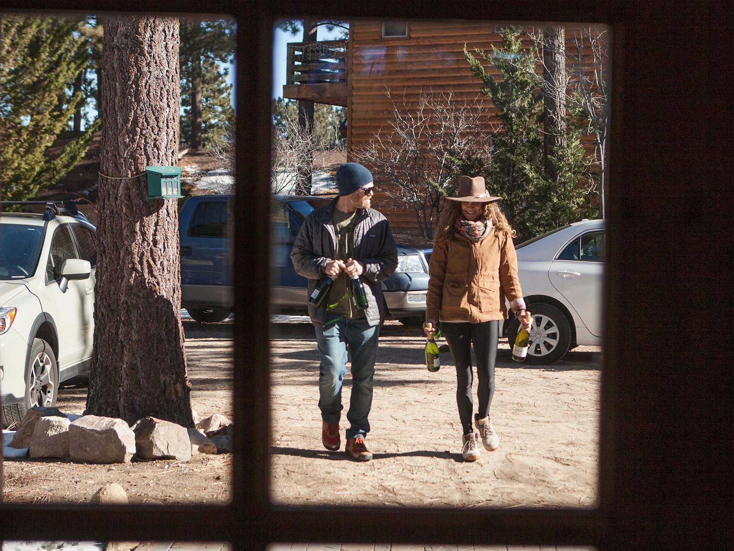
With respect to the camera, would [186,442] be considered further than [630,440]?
Yes

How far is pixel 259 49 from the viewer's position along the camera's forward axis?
7.26 feet

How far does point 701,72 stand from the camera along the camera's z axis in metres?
2.27

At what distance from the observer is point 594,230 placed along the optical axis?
1336 cm

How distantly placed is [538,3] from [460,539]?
792mm

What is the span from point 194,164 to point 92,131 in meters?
9.20

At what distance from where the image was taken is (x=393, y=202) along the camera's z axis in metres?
24.9

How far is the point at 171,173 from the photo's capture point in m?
9.12

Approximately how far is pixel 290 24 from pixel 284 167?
4384 millimetres

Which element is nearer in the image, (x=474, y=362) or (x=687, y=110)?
(x=687, y=110)

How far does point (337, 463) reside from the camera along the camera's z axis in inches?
342

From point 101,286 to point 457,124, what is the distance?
48.8ft

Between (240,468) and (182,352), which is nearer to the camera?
(240,468)

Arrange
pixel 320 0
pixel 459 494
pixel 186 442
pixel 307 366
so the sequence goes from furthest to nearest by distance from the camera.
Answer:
pixel 307 366 → pixel 186 442 → pixel 459 494 → pixel 320 0

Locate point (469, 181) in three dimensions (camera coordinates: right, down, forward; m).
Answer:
(0.56, -0.51, 8.18)

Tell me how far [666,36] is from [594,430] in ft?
27.6

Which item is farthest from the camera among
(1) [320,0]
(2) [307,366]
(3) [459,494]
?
(2) [307,366]

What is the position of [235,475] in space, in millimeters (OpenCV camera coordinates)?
(-200, 304, 2286)

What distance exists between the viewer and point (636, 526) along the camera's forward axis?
7.54 feet

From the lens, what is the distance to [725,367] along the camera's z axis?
2.28m

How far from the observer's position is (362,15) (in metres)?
2.19

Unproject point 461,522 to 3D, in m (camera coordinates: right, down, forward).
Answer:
(0.14, 0.37, 2.23)

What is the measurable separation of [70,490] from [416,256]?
9.71 metres
